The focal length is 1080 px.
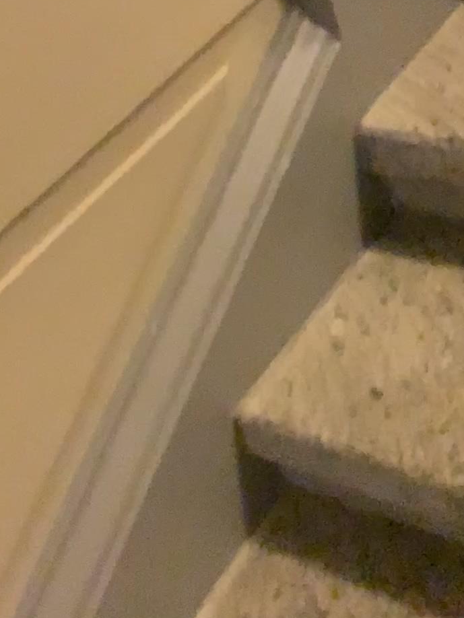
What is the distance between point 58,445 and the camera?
1.08m

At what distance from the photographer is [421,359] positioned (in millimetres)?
1162

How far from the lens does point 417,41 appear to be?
4.43 feet

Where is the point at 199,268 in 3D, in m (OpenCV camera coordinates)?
(-0.03, -0.04, 1.15)

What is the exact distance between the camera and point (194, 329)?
115 centimetres

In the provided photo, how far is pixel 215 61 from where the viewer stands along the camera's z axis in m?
1.14

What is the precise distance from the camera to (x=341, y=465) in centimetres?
113

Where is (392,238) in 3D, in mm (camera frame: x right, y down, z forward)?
(199, -87, 1338)

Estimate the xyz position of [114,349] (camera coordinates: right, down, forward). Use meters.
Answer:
(-0.12, 0.04, 1.11)

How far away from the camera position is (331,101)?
1.23m

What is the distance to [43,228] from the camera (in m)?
1.00

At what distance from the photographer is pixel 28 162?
969mm
